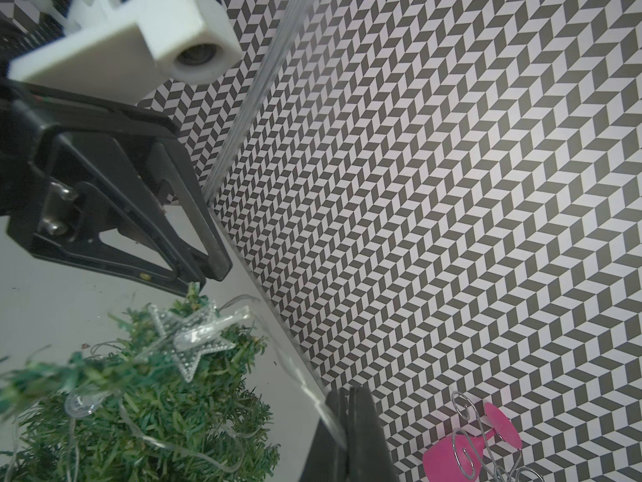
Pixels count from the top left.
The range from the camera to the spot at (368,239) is 23 inches.
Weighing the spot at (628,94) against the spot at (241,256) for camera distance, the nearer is the spot at (628,94).
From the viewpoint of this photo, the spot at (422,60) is 20 inches away.
